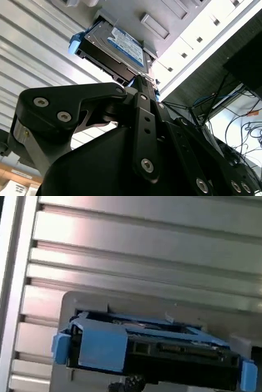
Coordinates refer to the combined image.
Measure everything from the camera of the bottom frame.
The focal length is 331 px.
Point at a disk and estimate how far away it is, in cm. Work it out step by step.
Position in the image: (155, 348)
Endpoints: (54, 336), (256, 366)
Span in pixels = sqrt((256 - 54)^2 + (366 - 336)^2) = 204 px
Actual span ≈ 11.4 cm
Distance from the camera = focal length * actual span / span in pixels = 331 * 11.4 / 204 = 18.5 cm
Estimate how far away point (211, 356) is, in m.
0.193
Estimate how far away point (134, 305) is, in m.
0.339
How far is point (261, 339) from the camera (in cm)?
33.9
